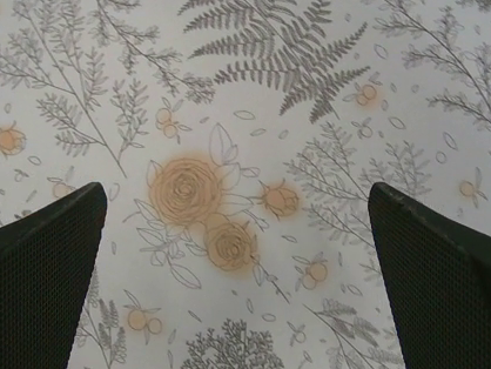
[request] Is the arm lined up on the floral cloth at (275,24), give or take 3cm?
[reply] No
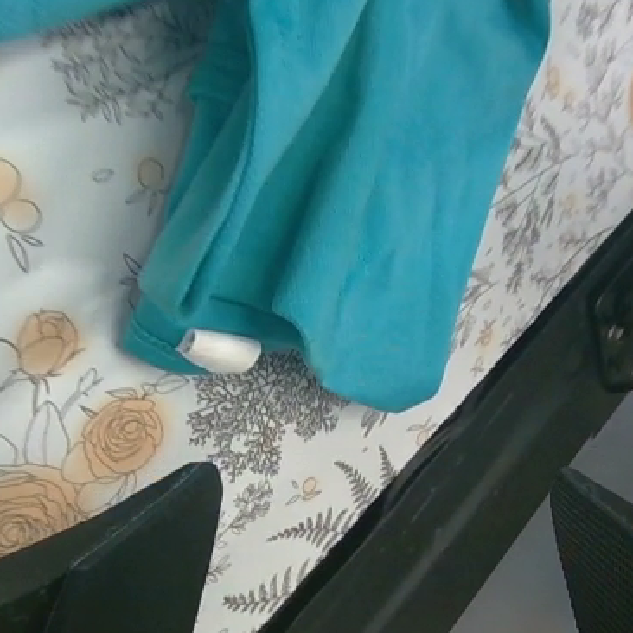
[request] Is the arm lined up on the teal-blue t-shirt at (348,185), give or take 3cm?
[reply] Yes
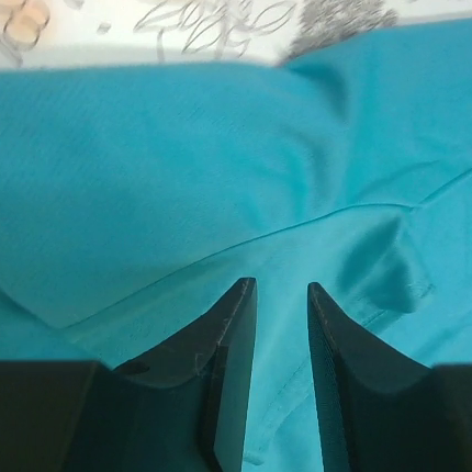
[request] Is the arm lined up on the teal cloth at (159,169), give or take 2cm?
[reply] No
